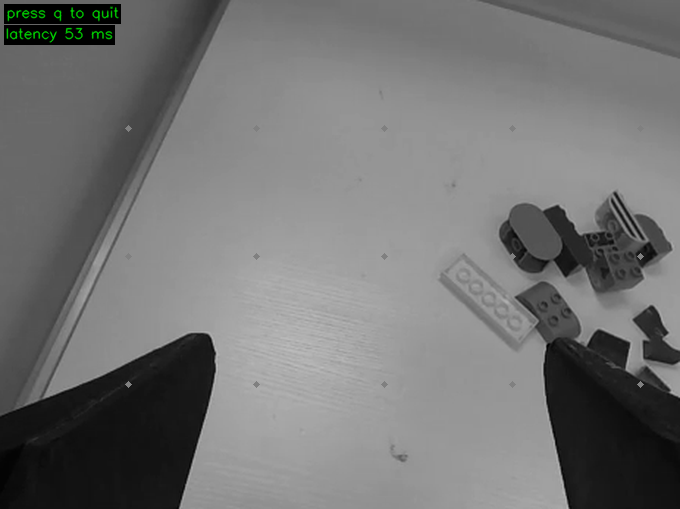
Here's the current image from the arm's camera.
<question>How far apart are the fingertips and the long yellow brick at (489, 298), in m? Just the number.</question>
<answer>0.384</answer>
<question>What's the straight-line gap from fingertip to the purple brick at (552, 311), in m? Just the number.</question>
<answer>0.396</answer>
